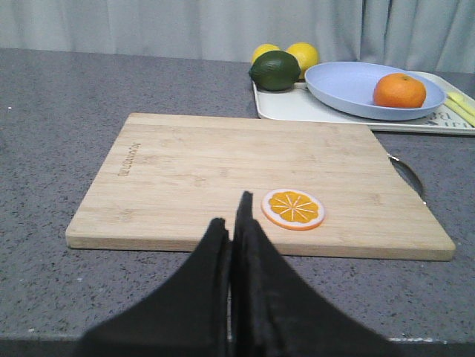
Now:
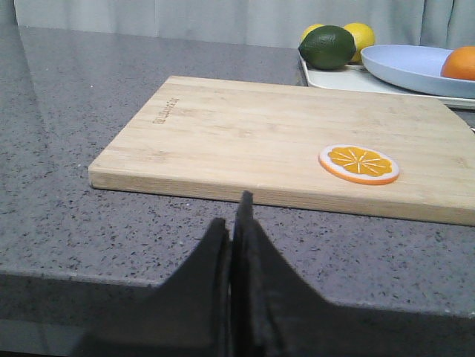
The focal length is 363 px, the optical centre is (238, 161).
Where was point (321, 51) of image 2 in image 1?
[269, 76]
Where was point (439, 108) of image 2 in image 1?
[366, 138]
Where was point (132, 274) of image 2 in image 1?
hidden
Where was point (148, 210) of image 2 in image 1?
[120, 268]
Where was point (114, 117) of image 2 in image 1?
[81, 164]
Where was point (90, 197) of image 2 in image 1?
[69, 258]
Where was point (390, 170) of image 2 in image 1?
[316, 215]
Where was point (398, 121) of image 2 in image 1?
[330, 156]
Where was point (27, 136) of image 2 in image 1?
[3, 194]
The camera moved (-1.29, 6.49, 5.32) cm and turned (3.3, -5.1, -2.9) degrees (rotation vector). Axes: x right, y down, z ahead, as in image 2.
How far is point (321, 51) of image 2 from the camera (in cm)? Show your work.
In image 1: (269, 76)
Lens distortion: small
Without the rotation = (269, 76) rotated by (-3.3, 5.1, 2.9) degrees = (305, 99)
Disparity in y = 99 − 51 = 48 px
Pixels from centre = 99 − 161 = -62 px
Depth = (focal length × move down − pixels from centre × move ahead) ÷ disparity = (363 × 6.49 − (-62) × 5.32) ÷ 48 = (2355.87 − (-329.84)) ÷ 48 = 2685.71 ÷ 48 = 56.0 cm
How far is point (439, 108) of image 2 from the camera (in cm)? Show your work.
In image 1: (366, 138)
Lens distortion: small
Without the rotation = (366, 138) rotated by (-3.3, 5.1, 2.9) degrees = (404, 166)
Disparity in y = 166 − 108 = 58 px
Pixels from centre = 166 − 161 = 5 px
Depth = (focal length × move down − pixels from centre × move ahead) ÷ disparity = (363 × 6.49 − 5 × 5.32) ÷ 58 = (2355.87 − 26.6) ÷ 58 = 2329.27 ÷ 58 = 40.2 cm
